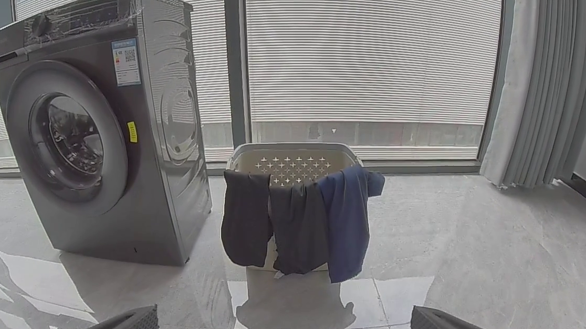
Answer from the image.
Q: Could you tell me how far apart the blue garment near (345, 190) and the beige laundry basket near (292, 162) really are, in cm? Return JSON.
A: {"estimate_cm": 30.5}
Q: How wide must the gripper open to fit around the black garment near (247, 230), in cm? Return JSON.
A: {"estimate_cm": 12.2}
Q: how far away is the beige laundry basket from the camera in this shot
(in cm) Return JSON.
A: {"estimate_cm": 93.9}
